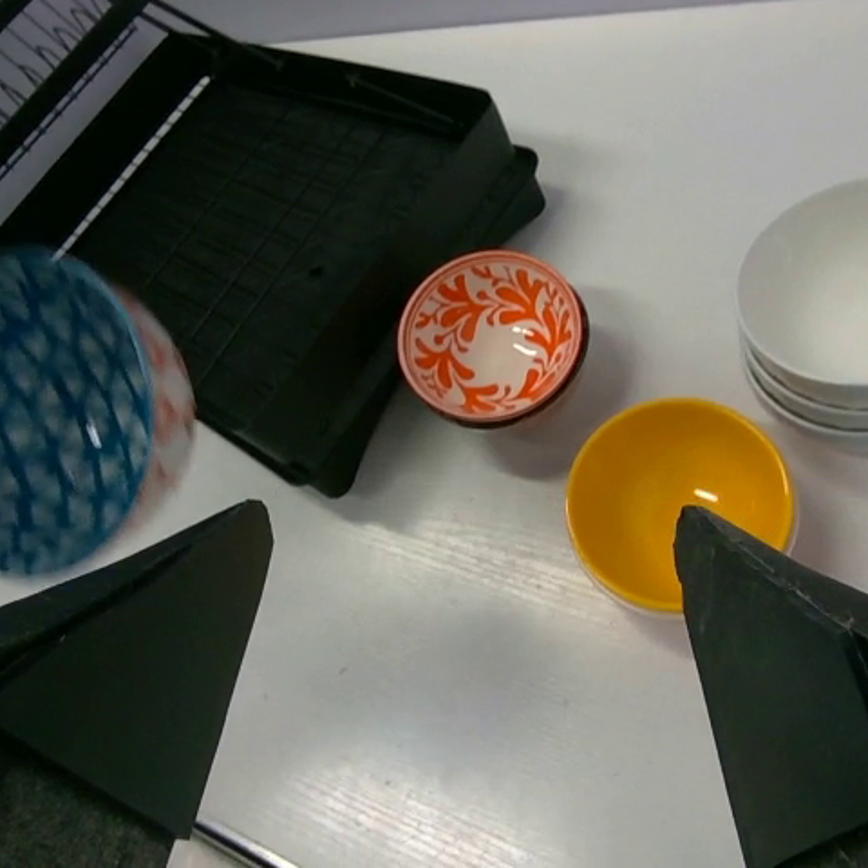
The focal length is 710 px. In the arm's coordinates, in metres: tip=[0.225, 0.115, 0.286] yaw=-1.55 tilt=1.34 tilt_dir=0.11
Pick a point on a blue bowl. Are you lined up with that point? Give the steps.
Blue bowl: pixel (35, 396)
Spot straight below the gripper: (668, 676)
Error right in the image ~ -0.178 m
Error up in the image ~ 0.072 m
Image right, in the arm's axes = (cos(yaw), sin(yaw)) = (cos(-1.55), sin(-1.55)) = (0.021, -1.000)
Image up, in the arm's axes = (-sin(yaw), cos(yaw)) = (1.000, 0.021)
Move = error right * image right + error up * image up = -0.178 * (0.021, -1.000) + 0.072 * (1.000, 0.021) = (0.068, 0.180) m
New position = tip + move = (0.225, 0.115) + (0.068, 0.180) = (0.293, 0.295) m
Length of the move = sqrt(0.068**2 + 0.180**2) = 0.192 m
Lined up (within 0.02 m)? 0.192 >= 0.02, so no
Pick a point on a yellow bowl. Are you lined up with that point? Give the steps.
Yellow bowl: pixel (666, 456)
Spot straight below the gripper: (668, 676)
Error right in the image ~ 0.016 m
Error up in the image ~ 0.111 m
Image right, in the arm's axes = (cos(yaw), sin(yaw)) = (cos(-1.55), sin(-1.55)) = (0.021, -1.000)
Image up, in the arm's axes = (-sin(yaw), cos(yaw)) = (1.000, 0.021)
Move = error right * image right + error up * image up = 0.016 * (0.021, -1.000) + 0.111 * (1.000, 0.021) = (0.111, -0.014) m
New position = tip + move = (0.225, 0.115) + (0.111, -0.014) = (0.336, 0.101) m
Length of the move = sqrt(0.111**2 + (-0.014)**2) = 0.112 m
Lined up (within 0.02 m)? 0.112 >= 0.02, so no
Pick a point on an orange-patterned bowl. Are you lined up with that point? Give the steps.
Orange-patterned bowl: pixel (492, 330)
Spot straight below the gripper: (668, 676)
Error right in the image ~ -0.089 m
Error up in the image ~ 0.222 m
Image right, in the arm's axes = (cos(yaw), sin(yaw)) = (cos(-1.55), sin(-1.55)) = (0.021, -1.000)
Image up, in the arm's axes = (-sin(yaw), cos(yaw)) = (1.000, 0.021)
Move = error right * image right + error up * image up = -0.089 * (0.021, -1.000) + 0.222 * (1.000, 0.021) = (0.220, 0.094) m
New position = tip + move = (0.225, 0.115) + (0.220, 0.094) = (0.445, 0.209) m
Length of the move = sqrt(0.220**2 + 0.094**2) = 0.239 m
Lined up (within 0.02 m)? 0.239 >= 0.02, so no
